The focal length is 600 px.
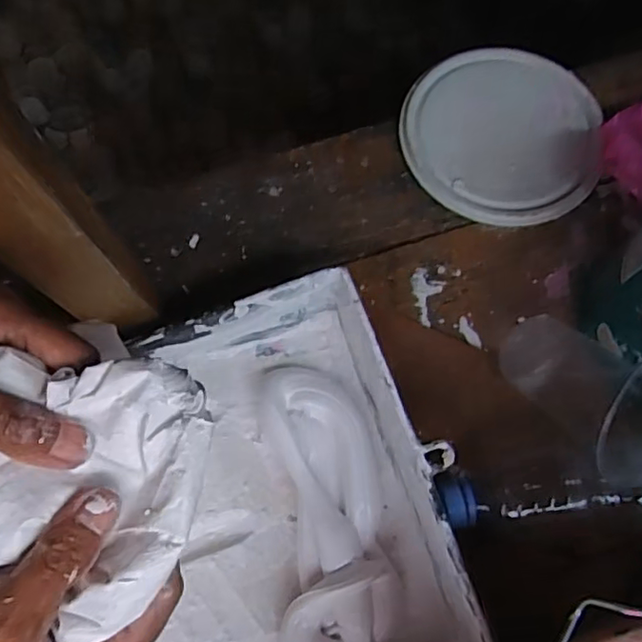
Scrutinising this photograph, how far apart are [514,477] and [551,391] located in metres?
0.071

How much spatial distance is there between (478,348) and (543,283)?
8.3cm

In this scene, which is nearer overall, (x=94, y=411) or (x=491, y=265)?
(x=94, y=411)

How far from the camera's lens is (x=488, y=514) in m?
0.407

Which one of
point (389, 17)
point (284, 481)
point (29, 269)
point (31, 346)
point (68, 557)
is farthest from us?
point (389, 17)

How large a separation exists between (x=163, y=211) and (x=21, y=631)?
0.377 meters

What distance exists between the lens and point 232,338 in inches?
18.30

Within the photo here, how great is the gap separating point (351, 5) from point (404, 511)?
1405mm

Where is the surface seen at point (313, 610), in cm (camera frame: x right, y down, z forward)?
(-0.5, 19.2, 39.7)

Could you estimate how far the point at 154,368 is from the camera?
0.239 meters

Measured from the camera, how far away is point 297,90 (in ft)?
5.096

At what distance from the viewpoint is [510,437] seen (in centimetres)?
45.2

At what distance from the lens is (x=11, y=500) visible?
0.221 m

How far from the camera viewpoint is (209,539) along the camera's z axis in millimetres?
437

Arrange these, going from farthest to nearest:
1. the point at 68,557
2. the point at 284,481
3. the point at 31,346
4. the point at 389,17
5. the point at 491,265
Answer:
1. the point at 389,17
2. the point at 491,265
3. the point at 284,481
4. the point at 31,346
5. the point at 68,557

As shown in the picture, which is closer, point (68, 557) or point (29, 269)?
point (68, 557)

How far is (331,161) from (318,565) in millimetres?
337

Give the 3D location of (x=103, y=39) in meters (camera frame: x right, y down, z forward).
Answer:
(-0.567, -0.733, 1.559)

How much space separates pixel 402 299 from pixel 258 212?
147 millimetres

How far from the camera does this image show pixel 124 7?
1.544 metres

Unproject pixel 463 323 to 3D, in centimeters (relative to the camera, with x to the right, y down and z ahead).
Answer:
(11.8, 0.2, 49.7)

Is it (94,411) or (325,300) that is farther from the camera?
(325,300)

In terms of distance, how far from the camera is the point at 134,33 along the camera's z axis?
154.9cm
